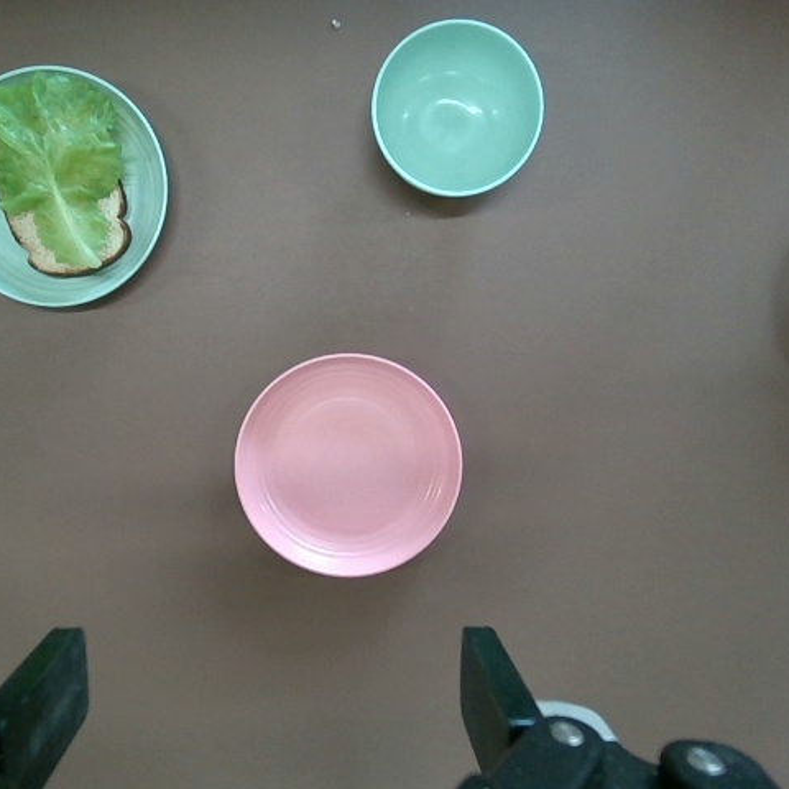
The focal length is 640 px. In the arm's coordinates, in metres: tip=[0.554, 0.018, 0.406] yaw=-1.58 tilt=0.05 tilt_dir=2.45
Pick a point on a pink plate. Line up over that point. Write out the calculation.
Pink plate: pixel (349, 442)
Going straight down, the gripper lands at: (318, 414)
Gap right in the picture ≈ 0.027 m
Gap up in the picture ≈ -0.027 m
Picture right, in the arm's axes = (cos(yaw), sin(yaw)) = (cos(-1.58), sin(-1.58)) = (-0.009, -1.000)
Picture up, in the arm's axes = (-sin(yaw), cos(yaw)) = (1.000, -0.009)
Move = gap right · picture right + gap up · picture up = 0.027 · (-0.009, -1.000) + (-0.027) · (1.000, -0.009) = (-0.027, -0.027) m
Target = tip + move = (0.554, 0.018) + (-0.027, -0.027) = (0.527, -0.009) m
Distance to move = √((-0.027)² + (-0.027)²) = 0.038 m
Lined up to begin with (within 0.02 m)? 0.038 ≥ 0.02, so no
